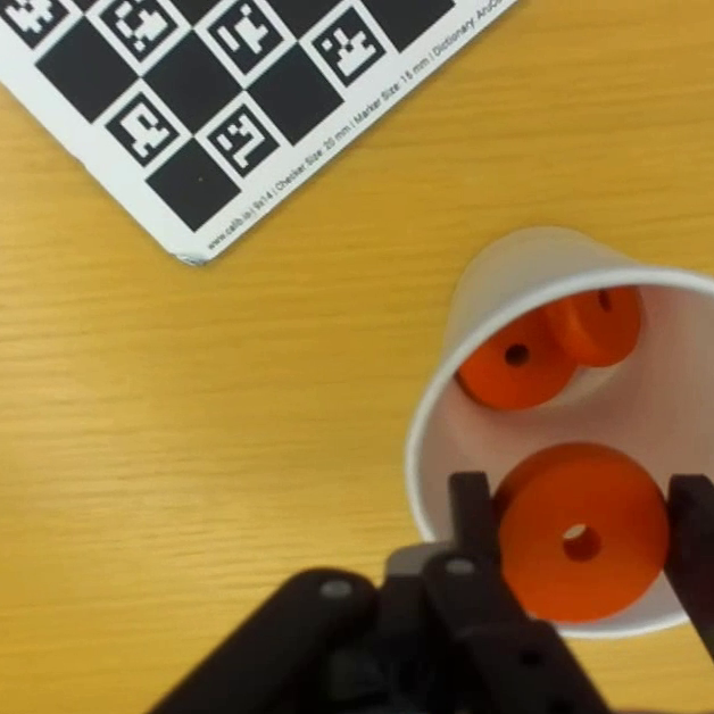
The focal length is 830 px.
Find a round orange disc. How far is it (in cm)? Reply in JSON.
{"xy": [515, 371], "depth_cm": 25.4}
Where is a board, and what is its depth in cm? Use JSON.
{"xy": [202, 94], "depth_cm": 23.4}
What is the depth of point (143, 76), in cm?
23.1
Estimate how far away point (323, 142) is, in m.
0.243
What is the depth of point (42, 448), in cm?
28.8
